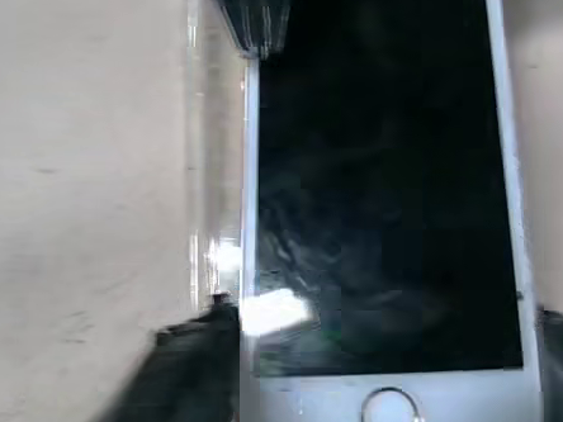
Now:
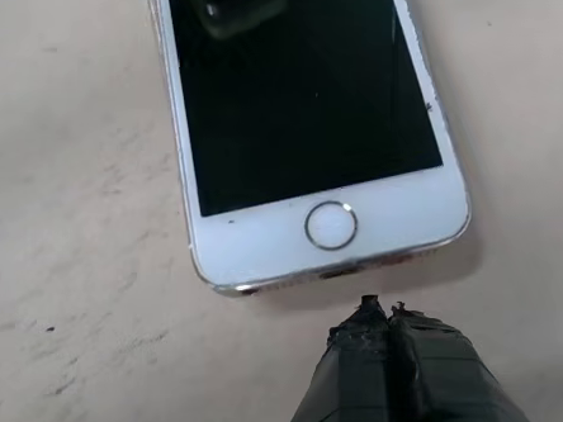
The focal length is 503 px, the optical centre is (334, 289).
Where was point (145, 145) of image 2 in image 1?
[121, 296]
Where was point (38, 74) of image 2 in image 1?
[31, 192]
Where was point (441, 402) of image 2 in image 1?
on the gripper
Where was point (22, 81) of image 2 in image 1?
[12, 196]
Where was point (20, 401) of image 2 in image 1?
out of view
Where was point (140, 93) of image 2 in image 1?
[130, 236]
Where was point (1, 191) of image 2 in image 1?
out of view
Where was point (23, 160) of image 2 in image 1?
out of view
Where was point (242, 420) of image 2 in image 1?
out of view
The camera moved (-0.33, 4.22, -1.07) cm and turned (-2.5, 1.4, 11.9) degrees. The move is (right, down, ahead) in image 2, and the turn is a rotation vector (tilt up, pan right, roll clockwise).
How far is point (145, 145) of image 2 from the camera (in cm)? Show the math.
Same point in image 1: (121, 296)
Lens distortion: small
With the camera's turn undone = (121, 296) rotated by (2.5, -1.4, -11.9) degrees = (111, 320)
Disparity in y = 320 − 145 = 175 px
Pixels from centre = 320 − 289 = 31 px
Depth = (focal length × move down − pixels from centre × move ahead) / disparity = (503 × 4.22 − 31 × (-1.07)) / 175 = (2122.66 − (-33.17)) / 175 = 2155.83 / 175 = 12.3 cm
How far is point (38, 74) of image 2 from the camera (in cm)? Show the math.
Same point in image 1: (31, 192)
Lens distortion: small
With the camera's turn undone = (31, 192) rotated by (2.5, -1.4, -11.9) degrees = (-4, 235)
Disparity in y = 235 − 74 = 161 px
Pixels from centre = 235 − 289 = -54 px
Depth = (focal length × move down − pixels from centre × move ahead) / disparity = (503 × 4.22 − (-54) × (-1.07)) / 161 = (2122.66 − 57.78) / 161 = 2064.88 / 161 = 12.8 cm
